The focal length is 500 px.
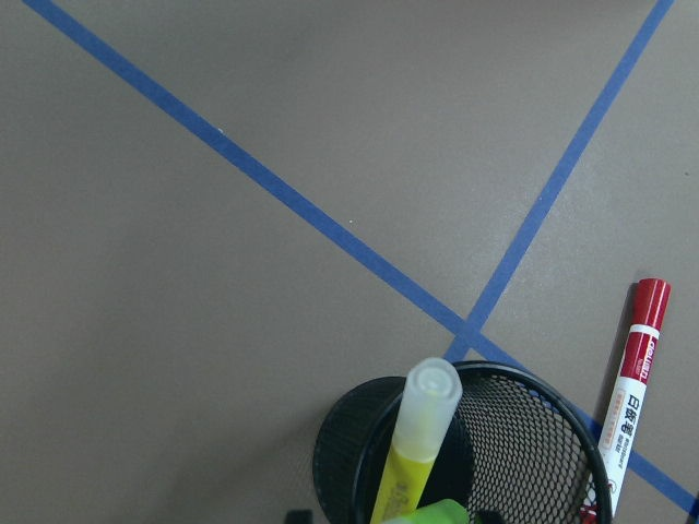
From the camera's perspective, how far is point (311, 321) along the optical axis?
25.7cm

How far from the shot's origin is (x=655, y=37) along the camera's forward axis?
358 mm

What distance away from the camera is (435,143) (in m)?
0.297

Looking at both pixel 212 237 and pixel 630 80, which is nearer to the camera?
pixel 212 237

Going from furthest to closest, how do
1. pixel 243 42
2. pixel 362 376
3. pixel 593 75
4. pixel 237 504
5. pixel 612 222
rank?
pixel 593 75, pixel 612 222, pixel 243 42, pixel 362 376, pixel 237 504

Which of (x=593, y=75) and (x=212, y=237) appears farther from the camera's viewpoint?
(x=593, y=75)

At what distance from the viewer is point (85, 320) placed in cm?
23.4

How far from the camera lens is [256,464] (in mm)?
235

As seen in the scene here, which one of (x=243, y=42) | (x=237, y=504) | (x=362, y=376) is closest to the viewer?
(x=237, y=504)

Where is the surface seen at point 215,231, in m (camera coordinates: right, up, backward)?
(-0.068, 0.014, -0.257)

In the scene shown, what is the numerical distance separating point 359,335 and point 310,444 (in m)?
0.058

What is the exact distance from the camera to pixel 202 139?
26.7cm

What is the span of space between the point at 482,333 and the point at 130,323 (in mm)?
180

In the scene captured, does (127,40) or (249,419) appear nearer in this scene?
(249,419)

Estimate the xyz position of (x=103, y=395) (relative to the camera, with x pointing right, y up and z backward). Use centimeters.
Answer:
(-11.2, -6.1, -22.8)

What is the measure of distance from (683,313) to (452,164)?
170mm

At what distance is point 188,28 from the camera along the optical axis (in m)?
0.280

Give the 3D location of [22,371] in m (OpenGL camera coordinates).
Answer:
(-0.146, -0.050, -0.223)

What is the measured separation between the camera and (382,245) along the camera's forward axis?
0.902 feet

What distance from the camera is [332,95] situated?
11.42 inches

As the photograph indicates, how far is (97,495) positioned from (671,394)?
1.007ft

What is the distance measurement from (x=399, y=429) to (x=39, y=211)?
19.8 centimetres

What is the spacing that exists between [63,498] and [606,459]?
0.855ft
